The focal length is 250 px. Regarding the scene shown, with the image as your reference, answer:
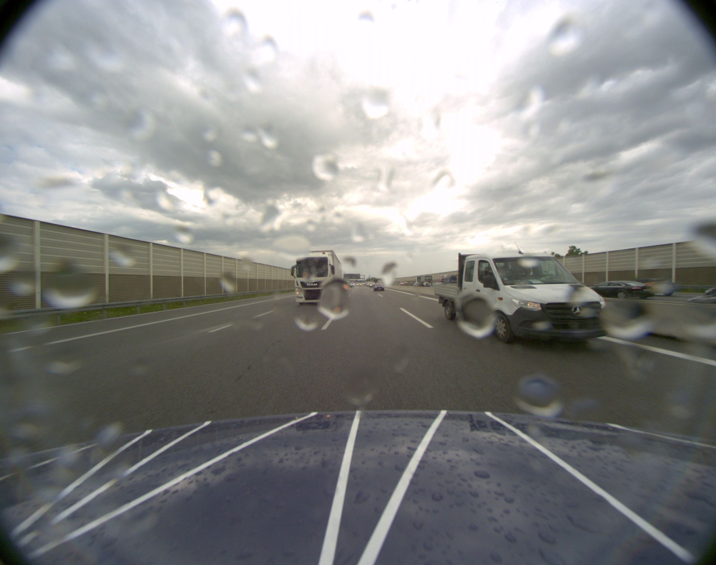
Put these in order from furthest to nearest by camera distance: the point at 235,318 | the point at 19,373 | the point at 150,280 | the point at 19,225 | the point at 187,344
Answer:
the point at 150,280, the point at 19,225, the point at 235,318, the point at 187,344, the point at 19,373

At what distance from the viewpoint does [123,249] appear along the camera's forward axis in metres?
20.4

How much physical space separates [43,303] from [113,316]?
4.39 m

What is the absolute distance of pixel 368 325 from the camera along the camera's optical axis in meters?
9.58

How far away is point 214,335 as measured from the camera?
835cm

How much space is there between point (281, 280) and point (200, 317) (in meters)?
48.5

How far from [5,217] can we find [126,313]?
7.35 m

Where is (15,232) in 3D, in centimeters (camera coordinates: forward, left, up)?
(1399, 1915, 291)

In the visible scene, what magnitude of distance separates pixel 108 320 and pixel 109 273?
27.4 ft

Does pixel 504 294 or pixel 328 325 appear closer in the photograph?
pixel 504 294

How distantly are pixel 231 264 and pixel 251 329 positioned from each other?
31984mm

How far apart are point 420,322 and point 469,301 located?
218cm

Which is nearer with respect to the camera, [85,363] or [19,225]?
[85,363]

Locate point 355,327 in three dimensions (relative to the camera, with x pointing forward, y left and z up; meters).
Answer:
(9.24, 0.15, -1.54)

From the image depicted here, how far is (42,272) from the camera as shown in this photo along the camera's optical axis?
1515cm

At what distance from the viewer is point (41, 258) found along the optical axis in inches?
594

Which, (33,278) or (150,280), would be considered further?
(150,280)

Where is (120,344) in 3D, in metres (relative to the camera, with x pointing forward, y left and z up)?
(7.44, 7.06, -1.75)

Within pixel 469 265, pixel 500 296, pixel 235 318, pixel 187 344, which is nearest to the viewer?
pixel 187 344

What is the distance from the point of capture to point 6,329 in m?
11.4

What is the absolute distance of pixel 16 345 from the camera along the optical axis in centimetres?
772

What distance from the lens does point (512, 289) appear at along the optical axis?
8283 mm

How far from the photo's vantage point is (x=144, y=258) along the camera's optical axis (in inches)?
877
